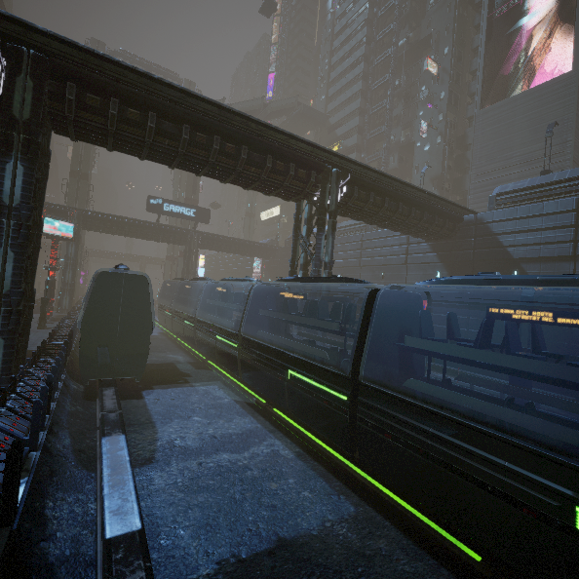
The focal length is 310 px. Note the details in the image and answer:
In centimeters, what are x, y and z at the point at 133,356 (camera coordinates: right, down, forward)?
(-705, 302, 1422)

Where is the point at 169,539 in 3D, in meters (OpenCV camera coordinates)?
(-2.58, 5.37, 6.74)

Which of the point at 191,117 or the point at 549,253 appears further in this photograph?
the point at 549,253

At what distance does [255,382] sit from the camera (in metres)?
14.3

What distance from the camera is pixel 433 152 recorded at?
4158 centimetres

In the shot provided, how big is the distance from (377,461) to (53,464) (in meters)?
8.31

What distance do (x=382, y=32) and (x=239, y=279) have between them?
175 ft

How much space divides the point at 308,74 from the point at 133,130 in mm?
79310

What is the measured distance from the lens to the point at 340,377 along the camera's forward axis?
9265 millimetres

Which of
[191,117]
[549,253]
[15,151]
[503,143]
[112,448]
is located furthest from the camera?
[503,143]

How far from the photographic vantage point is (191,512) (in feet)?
25.0

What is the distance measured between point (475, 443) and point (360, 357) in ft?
11.8

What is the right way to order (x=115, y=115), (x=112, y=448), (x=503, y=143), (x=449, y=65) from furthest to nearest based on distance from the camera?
(x=449, y=65) > (x=503, y=143) > (x=115, y=115) > (x=112, y=448)

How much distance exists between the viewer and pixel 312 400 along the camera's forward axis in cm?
1037

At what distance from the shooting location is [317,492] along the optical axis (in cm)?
878

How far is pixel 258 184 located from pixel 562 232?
61.4 feet

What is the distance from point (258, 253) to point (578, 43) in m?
41.1

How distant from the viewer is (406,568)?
6471 millimetres

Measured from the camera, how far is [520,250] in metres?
20.8

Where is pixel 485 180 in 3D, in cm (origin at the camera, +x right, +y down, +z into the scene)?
(2163, -1195, 3392)

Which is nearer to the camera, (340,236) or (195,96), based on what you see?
(195,96)

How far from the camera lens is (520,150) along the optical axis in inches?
1233
